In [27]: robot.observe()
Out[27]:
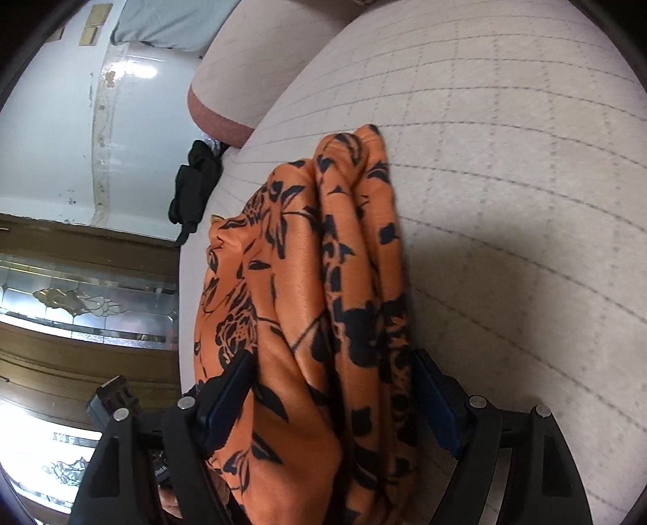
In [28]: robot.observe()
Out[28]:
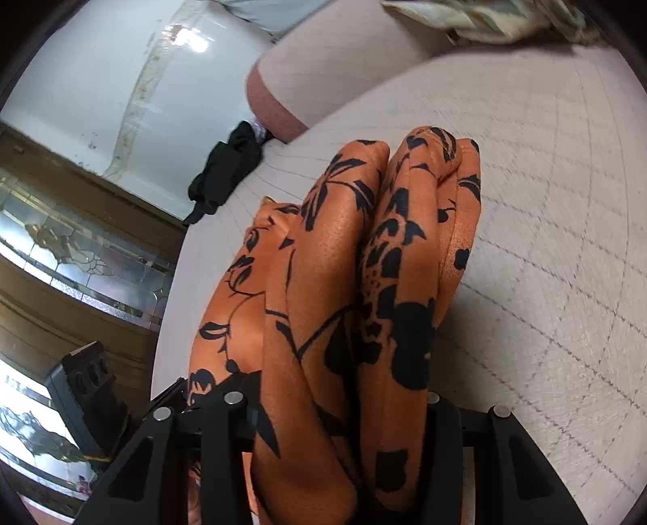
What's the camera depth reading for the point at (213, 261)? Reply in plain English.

Roughly 44.8 centimeters from the viewpoint.

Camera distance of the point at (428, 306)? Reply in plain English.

I'd say 6.4 centimeters.

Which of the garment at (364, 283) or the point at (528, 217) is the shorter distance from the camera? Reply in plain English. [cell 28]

The garment at (364, 283) is in front.

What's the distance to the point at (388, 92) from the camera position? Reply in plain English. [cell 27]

It's about 12.7 centimeters away.

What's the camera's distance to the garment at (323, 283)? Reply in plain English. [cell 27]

Approximately 10.6 centimeters.

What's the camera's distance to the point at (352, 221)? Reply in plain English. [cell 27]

It's about 10.9 centimeters away.

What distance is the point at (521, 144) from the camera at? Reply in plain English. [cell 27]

Depth: 6.2 centimeters.

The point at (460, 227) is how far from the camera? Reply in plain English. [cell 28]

About 8.5 centimeters.

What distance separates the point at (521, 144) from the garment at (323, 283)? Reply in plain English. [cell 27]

Around 10.2 centimeters, point to point.

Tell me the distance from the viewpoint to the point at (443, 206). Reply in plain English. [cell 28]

Maybe 8.7 centimeters.

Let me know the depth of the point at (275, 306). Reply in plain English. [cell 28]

Estimated at 7.4 centimeters.

